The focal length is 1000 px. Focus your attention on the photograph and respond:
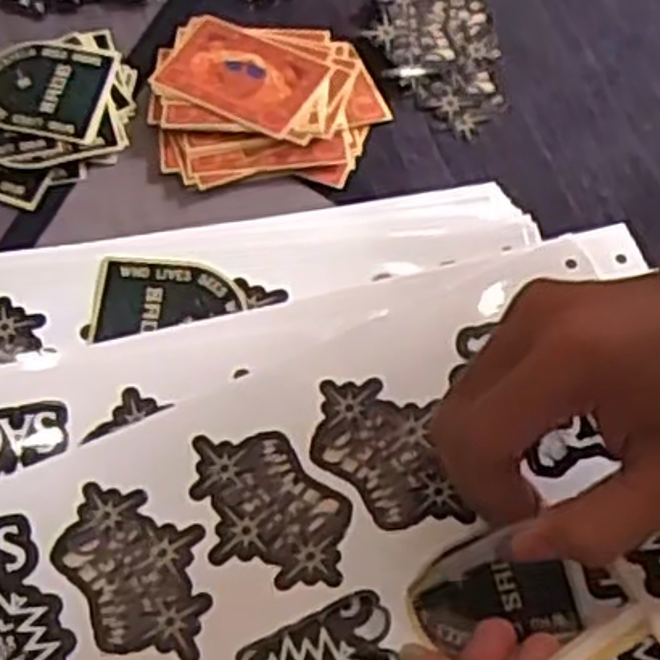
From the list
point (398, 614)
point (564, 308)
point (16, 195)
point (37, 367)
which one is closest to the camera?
point (564, 308)

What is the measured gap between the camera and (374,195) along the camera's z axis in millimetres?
487

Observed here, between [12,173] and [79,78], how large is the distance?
0.212ft

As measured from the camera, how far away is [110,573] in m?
0.375

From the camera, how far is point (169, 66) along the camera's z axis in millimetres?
512

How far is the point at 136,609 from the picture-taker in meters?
0.370

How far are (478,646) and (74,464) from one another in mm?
170

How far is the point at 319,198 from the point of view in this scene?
0.484m

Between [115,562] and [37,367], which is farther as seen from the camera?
[37,367]

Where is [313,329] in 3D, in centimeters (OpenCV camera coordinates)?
(-0.7, 0.0, 42.8)

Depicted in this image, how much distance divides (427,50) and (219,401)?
8.90 inches

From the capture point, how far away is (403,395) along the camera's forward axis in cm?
41.7

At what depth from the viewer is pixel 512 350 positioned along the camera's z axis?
31.8 cm

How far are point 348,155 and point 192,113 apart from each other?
80mm

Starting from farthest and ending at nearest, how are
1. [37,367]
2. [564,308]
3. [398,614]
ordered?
[37,367] → [398,614] → [564,308]

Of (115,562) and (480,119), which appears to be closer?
(115,562)

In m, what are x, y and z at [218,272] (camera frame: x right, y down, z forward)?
(-0.050, -0.025, 0.444)

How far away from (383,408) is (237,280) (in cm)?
8.7

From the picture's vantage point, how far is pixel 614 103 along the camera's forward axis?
51.5 cm

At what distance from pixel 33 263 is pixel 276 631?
200 mm

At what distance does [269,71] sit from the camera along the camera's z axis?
51.0cm

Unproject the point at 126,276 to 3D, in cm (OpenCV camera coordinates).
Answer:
(-9.1, -2.4, 44.2)

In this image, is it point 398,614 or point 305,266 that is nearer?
point 398,614
